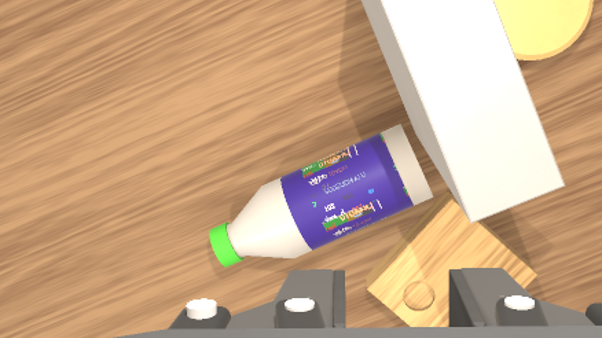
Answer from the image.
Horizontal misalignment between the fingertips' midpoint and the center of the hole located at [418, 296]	157 mm
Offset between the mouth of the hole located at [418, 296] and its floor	5 mm
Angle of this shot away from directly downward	12 degrees
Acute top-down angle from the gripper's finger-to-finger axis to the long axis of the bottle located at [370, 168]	24 degrees
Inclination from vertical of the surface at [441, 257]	90 degrees
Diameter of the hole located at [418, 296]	24 mm
